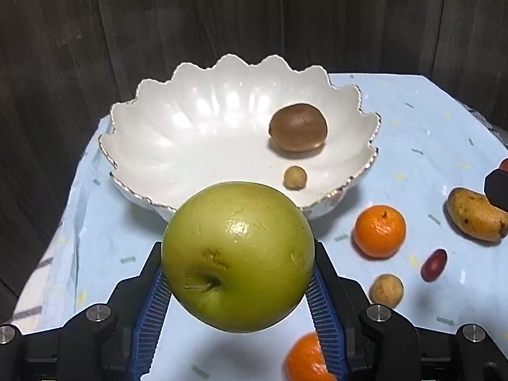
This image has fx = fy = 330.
[request] For an arm entering from the left edge of the camera's view, which of the small red fruit located at x=433, y=264 or the green apple is first in line?
(a) the green apple
(b) the small red fruit
[reply] a
[request] Counting pixel columns from the left edge, does the small red fruit located at x=433, y=264 come before the middle column?
(a) no
(b) yes
[reply] a
